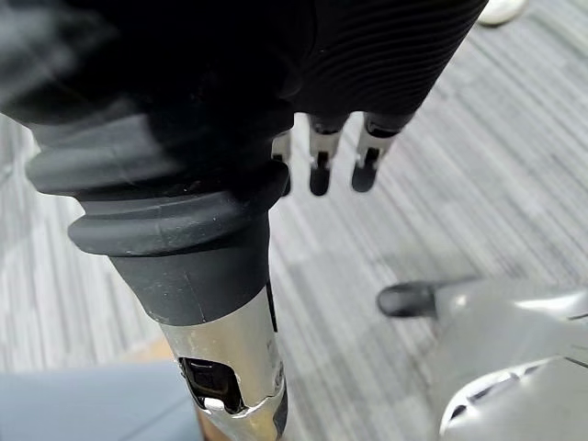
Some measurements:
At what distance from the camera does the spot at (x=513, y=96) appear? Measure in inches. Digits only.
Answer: 22.4
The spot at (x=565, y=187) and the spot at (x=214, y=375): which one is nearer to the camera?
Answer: spot at (x=214, y=375)
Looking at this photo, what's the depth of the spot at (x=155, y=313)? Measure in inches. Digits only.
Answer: 2.5
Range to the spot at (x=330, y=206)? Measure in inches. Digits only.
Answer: 25.3
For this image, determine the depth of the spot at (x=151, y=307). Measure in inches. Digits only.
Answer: 2.5
